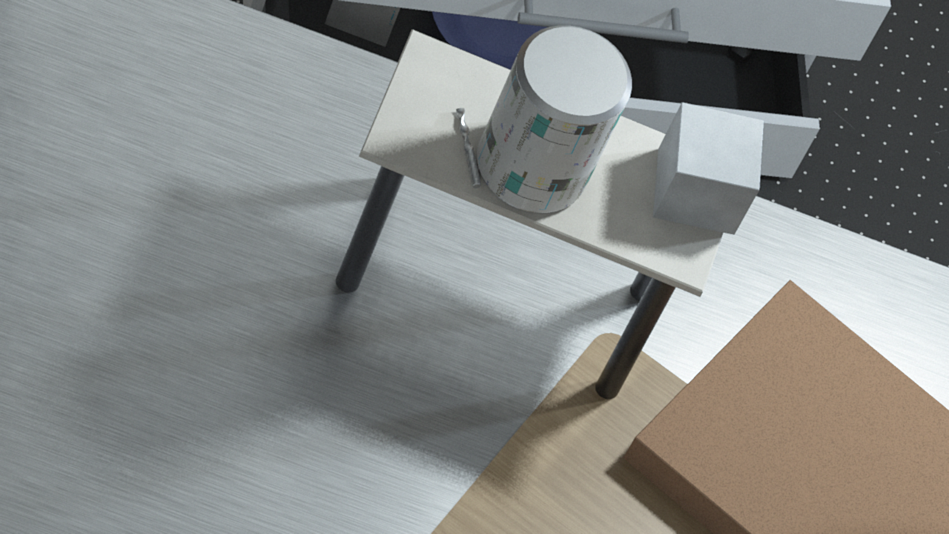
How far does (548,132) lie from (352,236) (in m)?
0.216

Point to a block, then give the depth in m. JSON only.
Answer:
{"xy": [708, 168], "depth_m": 2.428}

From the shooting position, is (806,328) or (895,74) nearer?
(806,328)

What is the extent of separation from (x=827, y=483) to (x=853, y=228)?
53.44 inches

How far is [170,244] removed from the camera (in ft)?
8.397

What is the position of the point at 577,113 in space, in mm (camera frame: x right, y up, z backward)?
(63, 94, -2356)

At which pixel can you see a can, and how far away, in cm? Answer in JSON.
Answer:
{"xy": [553, 119], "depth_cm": 235.6}

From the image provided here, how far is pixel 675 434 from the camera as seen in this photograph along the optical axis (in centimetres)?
254.0

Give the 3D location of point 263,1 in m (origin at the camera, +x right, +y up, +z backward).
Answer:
(-0.208, 0.262, -3.792)

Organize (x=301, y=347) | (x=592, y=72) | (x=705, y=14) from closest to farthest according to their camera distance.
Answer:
(x=592, y=72)
(x=301, y=347)
(x=705, y=14)

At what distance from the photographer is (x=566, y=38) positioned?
93.88 inches

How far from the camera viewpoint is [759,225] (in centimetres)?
268.4

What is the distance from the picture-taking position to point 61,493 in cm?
244.2

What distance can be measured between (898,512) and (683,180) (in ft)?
0.954

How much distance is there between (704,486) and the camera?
8.280 feet

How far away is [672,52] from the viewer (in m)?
3.929

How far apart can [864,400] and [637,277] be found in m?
0.175

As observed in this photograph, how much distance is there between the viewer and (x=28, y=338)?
2.495m

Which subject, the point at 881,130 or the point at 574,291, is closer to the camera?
the point at 574,291
